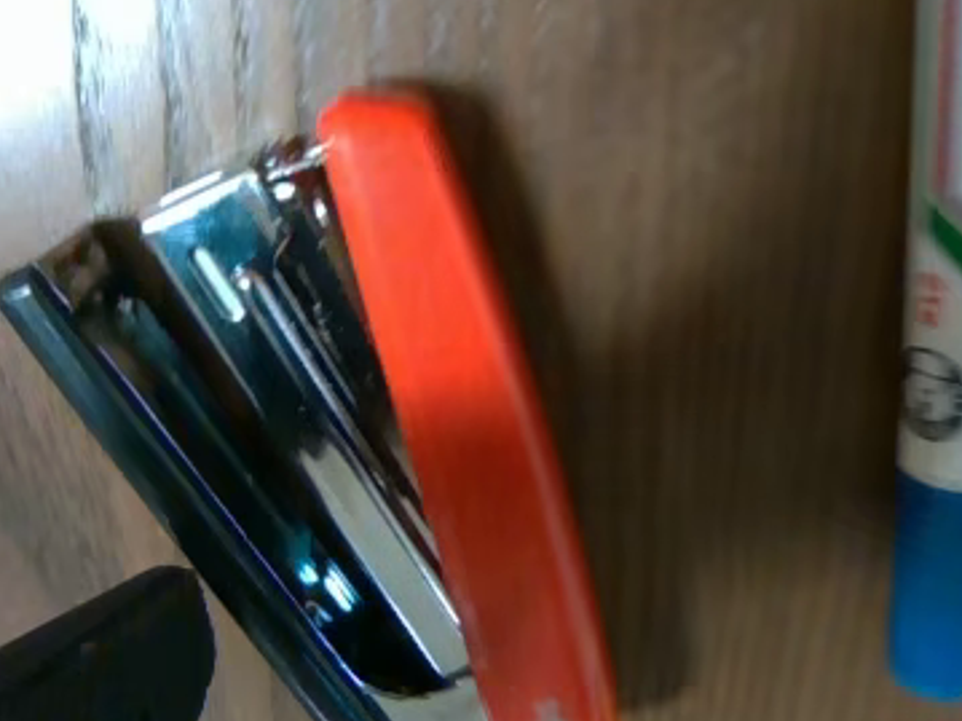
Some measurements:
How far forward, along the gripper's axis, is the stapler seen at (263, 325) from the tips of the jaws? Say it as you would aloud.
ten millimetres

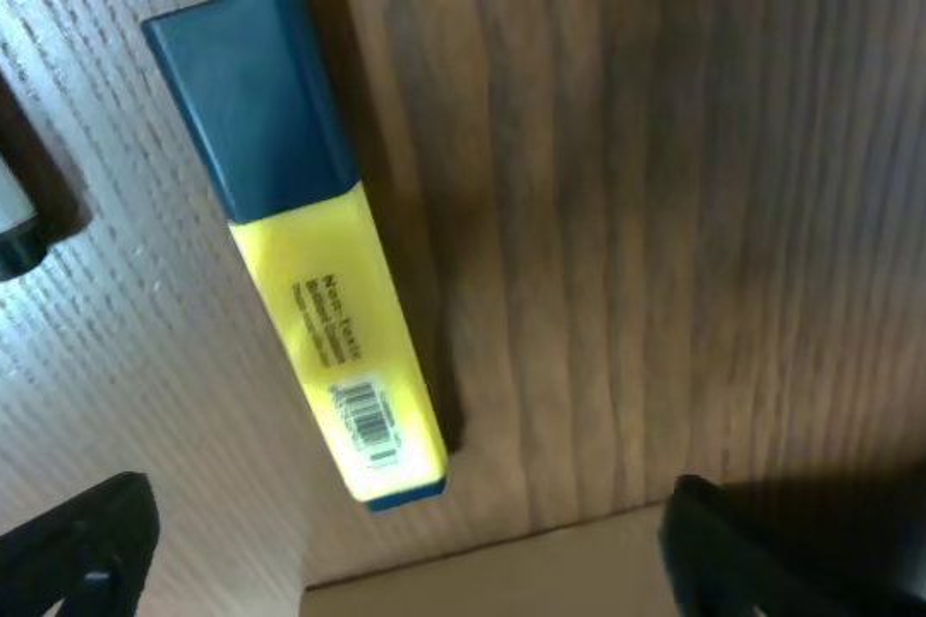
How far forward, along the gripper's axis, is the lid seen at (234, 45) from the tips of the jaws? Say it as you would aloud.
twenty millimetres

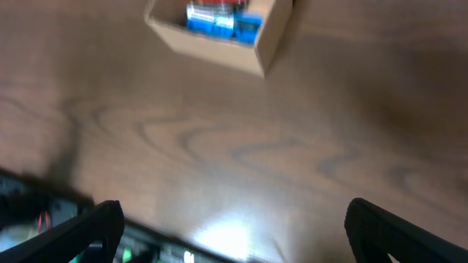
How far forward, along the gripper's axis, is the cardboard box seen at (246, 58) from the tips of the jaws? Say it as you would aloud.
two hundred eighty-seven millimetres

